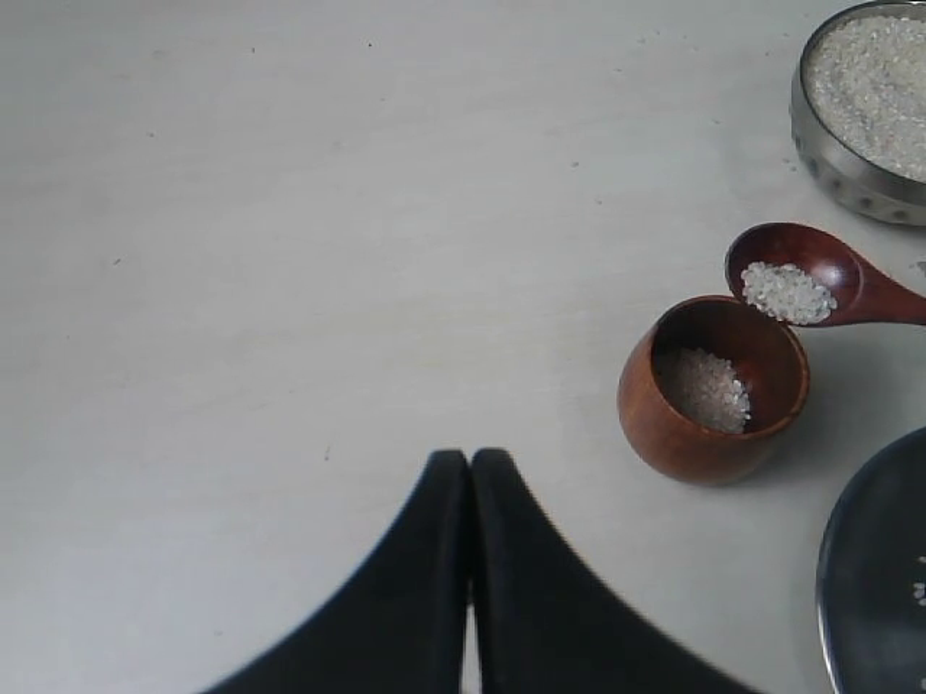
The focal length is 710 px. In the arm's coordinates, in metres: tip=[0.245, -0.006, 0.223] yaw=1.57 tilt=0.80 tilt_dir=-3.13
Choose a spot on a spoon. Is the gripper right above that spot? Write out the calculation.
Spoon: at (870, 297)
Going straight down, the gripper lands at: (468, 598)
Error right in the image ≈ 0.171 m
Error up in the image ≈ 0.115 m
Image right, in the arm's axes = (cos(yaw), sin(yaw)) = (cos(1.57), sin(1.57)) = (0.001, 1.000)
Image up, in the arm's axes = (-sin(yaw), cos(yaw)) = (-1.000, 0.001)
Move = error right · image right + error up · image up = 0.171 · (0.001, 1.000) + 0.115 · (-1.000, 0.001) = (-0.115, 0.171) m
Goal = tip + move = (0.245, -0.006) + (-0.115, 0.171) = (0.130, 0.165) m
Distance to move = √((-0.115)² + 0.171²) = 0.206 m
Lined up (within 0.02 m)? 0.206 ≥ 0.02, so no
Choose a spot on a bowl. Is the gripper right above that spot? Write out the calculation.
Bowl: at (689, 451)
Going straight down, the gripper lands at: (468, 598)
Error right in the image ≈ 0.095 m
Error up in the image ≈ 0.055 m
Image right, in the arm's axes = (cos(yaw), sin(yaw)) = (cos(1.57), sin(1.57)) = (0.001, 1.000)
Image up, in the arm's axes = (-sin(yaw), cos(yaw)) = (-1.000, 0.001)
Move = error right · image right + error up · image up = 0.095 · (0.001, 1.000) + 0.055 · (-1.000, 0.001) = (-0.055, 0.095) m
Goal = tip + move = (0.245, -0.006) + (-0.055, 0.095) = (0.190, 0.089) m
Distance to move = √((-0.055)² + 0.095²) = 0.110 m
Lined up (within 0.02 m)? 0.110 ≥ 0.02, so no
